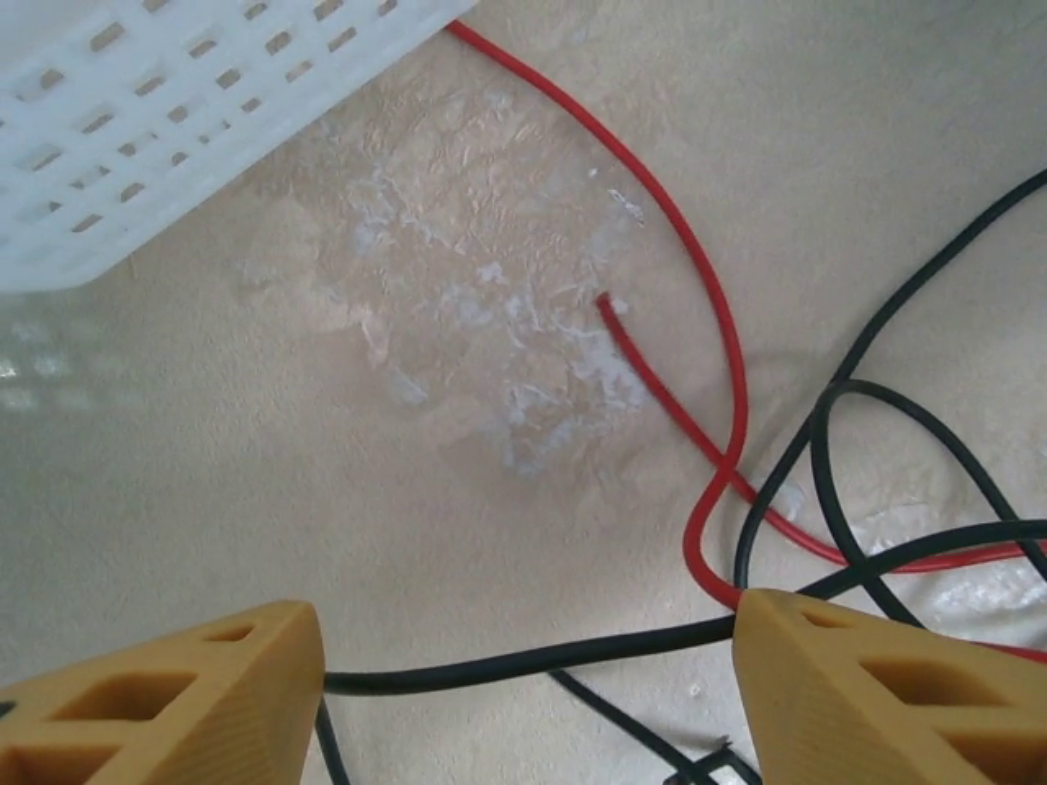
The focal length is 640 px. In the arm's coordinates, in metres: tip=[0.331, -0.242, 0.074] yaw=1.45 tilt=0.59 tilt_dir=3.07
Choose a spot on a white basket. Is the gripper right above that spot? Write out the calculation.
White basket: pixel (143, 105)
Spot straight below the gripper: (530, 567)
Gap right in the picture ≈ -0.062 m
Gap up in the picture ≈ 0.080 m
Picture right, in the arm's axes = (cos(yaw), sin(yaw)) = (cos(1.45), sin(1.45)) = (0.121, 0.993)
Picture up, in the arm's axes = (-sin(yaw), cos(yaw)) = (-0.993, 0.121)
Move = gap right · picture right + gap up · picture up = -0.062 · (0.121, 0.993) + 0.080 · (-0.993, 0.121) = (-0.087, -0.052) m
Goal = tip + move = (0.331, -0.242) + (-0.087, -0.052) = (0.244, -0.294) m
Distance to move = √((-0.087)² + (-0.052)²) = 0.101 m
Lined up (within 0.02 m)? 0.101 ≥ 0.02, so no
